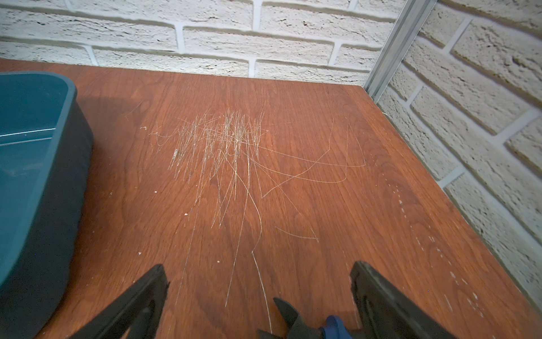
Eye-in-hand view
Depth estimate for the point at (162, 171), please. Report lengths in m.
0.214 m.
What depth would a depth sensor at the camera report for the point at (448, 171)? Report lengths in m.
Close to 0.312 m.
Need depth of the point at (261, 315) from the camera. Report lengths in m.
About 0.144 m.
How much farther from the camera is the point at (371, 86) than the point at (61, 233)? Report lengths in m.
Estimated 0.308 m.
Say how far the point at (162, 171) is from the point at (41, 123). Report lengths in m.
Close to 0.163 m.
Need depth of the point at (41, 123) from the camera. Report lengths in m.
It's about 0.227 m away.
